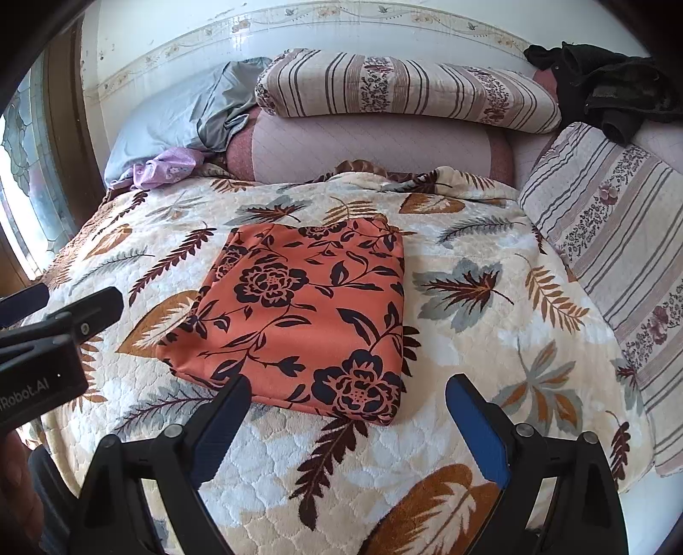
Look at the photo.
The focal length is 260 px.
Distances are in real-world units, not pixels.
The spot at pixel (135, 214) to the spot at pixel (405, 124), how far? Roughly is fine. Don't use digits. Seventy-three centimetres.
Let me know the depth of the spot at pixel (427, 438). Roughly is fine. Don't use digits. Twenty-one centimetres.
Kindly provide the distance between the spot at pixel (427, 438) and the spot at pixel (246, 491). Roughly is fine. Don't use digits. Seventeen centimetres.
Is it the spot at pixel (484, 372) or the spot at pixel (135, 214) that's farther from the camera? The spot at pixel (135, 214).
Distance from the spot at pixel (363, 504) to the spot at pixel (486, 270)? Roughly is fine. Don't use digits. Thirty-six centimetres.
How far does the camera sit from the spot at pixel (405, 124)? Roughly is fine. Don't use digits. Fifty-two centimetres.
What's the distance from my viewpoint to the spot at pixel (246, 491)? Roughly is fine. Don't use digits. Seventeen centimetres.
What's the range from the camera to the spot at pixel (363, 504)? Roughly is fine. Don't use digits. Seventeen centimetres.
